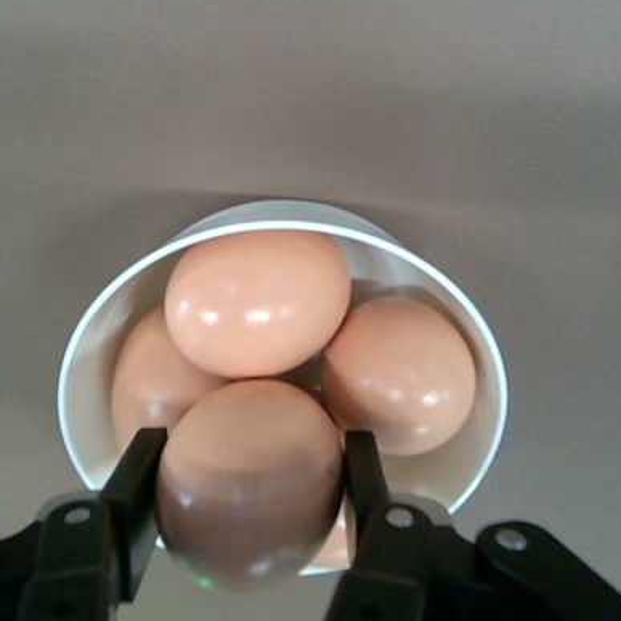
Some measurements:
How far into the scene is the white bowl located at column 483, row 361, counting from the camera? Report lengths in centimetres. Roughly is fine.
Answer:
17
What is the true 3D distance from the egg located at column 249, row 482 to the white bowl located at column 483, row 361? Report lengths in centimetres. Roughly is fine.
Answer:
7
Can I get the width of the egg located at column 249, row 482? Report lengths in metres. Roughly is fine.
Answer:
0.04
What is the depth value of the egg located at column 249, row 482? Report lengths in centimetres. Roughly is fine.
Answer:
13
